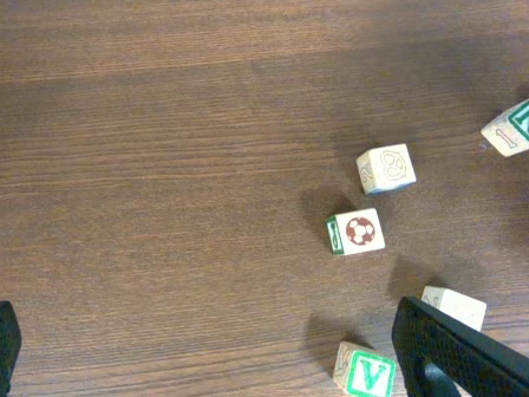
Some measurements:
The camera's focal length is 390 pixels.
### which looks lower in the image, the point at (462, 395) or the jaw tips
the point at (462, 395)

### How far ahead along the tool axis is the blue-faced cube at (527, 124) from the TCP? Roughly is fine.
~213 mm

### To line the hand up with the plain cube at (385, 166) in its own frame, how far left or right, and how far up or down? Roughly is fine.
134 mm to the right and 42 mm down

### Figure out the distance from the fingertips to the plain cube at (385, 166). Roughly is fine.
~242 mm

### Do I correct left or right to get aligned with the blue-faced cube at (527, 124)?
right

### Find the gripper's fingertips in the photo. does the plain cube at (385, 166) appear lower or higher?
higher

